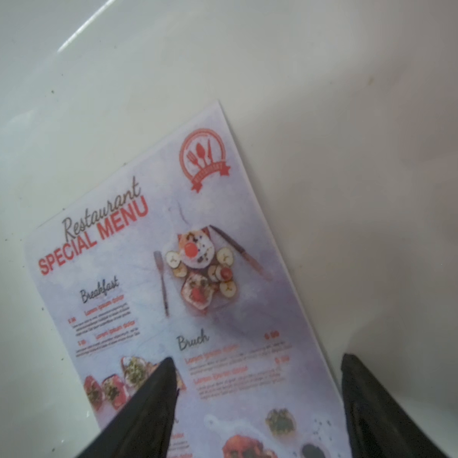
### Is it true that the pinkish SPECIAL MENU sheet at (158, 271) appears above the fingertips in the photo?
yes

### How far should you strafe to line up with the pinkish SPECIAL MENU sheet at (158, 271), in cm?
4.7 cm to the left

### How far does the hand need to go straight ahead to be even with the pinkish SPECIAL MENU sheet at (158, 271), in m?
0.031 m

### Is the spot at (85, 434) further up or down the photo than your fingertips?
down

